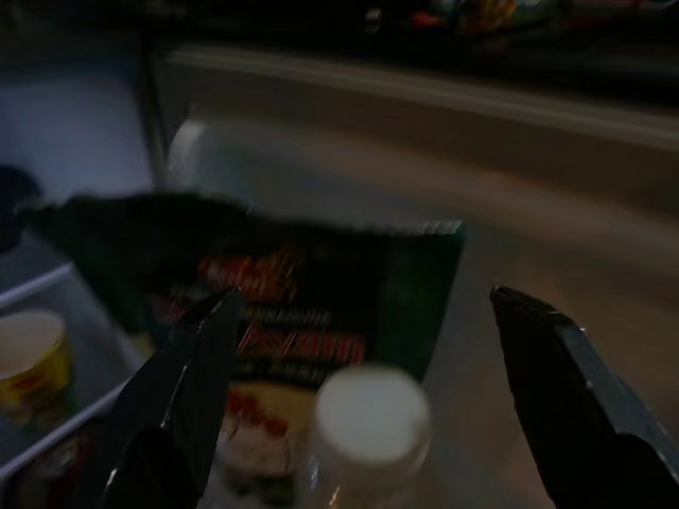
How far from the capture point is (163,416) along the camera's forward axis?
6.5cm

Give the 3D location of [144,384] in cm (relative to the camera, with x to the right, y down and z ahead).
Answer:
(-3.2, 2.1, 7.0)

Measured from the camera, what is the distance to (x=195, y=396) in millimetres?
75

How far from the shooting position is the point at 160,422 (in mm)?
64

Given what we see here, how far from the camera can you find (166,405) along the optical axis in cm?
6.6

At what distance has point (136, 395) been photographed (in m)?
0.07

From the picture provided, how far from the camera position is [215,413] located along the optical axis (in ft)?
0.28

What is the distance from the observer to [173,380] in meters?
0.07

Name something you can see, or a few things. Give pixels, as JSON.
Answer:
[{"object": "dark green packet", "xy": [309, 308]}, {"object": "white-capped bottle", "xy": [366, 425]}]

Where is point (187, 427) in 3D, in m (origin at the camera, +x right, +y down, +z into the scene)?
(-0.026, 0.029, 0.071)

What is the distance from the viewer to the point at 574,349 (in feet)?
0.25
